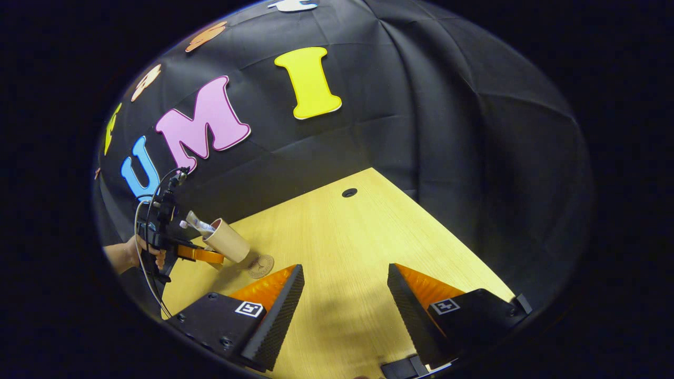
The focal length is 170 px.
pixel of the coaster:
[261, 265]
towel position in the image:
not in frame
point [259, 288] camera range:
9.5 cm
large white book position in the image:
not found
